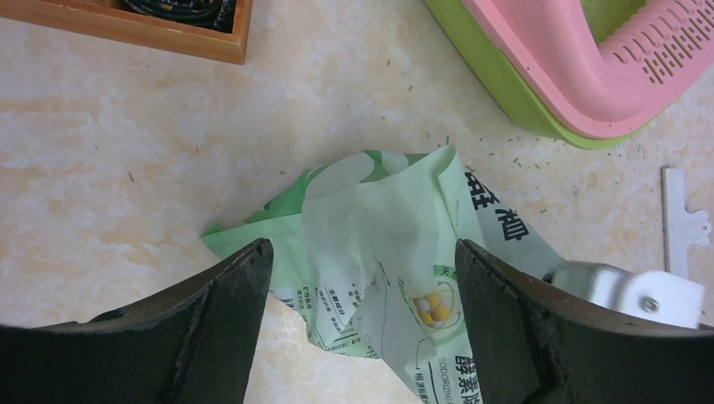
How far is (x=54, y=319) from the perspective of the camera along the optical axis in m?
0.285

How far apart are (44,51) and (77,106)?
45 millimetres

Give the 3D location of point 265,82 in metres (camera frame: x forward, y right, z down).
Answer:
(0.319, -0.086, -0.105)

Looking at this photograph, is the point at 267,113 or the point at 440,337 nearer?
the point at 440,337

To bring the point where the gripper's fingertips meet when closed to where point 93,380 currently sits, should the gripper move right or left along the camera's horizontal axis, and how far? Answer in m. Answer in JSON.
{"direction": "left", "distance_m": 0.041}

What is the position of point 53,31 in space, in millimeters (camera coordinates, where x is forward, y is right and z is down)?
(279, -240, -132)

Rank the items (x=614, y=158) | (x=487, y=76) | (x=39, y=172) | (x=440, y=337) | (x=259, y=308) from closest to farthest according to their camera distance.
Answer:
(x=259, y=308)
(x=440, y=337)
(x=39, y=172)
(x=487, y=76)
(x=614, y=158)

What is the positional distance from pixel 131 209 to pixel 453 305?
0.268 meters

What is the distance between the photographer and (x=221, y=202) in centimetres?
31.4

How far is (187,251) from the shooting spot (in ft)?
1.010

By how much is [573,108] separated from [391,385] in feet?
0.982

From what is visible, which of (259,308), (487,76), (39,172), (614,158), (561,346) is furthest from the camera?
(614,158)

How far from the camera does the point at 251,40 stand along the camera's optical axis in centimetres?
31.5

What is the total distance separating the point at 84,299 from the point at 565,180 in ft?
1.551

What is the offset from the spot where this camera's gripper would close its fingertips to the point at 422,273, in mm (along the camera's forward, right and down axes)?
(22, 28, 14)

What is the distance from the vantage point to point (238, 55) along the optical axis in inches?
11.45

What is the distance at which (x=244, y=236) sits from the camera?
28.6cm

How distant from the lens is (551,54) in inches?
10.56

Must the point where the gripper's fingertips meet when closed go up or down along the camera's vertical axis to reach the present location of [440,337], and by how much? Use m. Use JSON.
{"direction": "down", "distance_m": 0.045}

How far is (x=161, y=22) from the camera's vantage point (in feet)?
0.831

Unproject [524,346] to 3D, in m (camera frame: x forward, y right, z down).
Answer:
(0.086, 0.039, 0.034)

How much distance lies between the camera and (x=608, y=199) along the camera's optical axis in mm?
415

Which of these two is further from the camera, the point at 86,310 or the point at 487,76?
the point at 487,76

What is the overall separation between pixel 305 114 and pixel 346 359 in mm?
233

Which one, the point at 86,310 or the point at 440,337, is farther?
the point at 86,310

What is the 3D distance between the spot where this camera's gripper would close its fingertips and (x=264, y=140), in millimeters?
206

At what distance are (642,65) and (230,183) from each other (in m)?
0.359
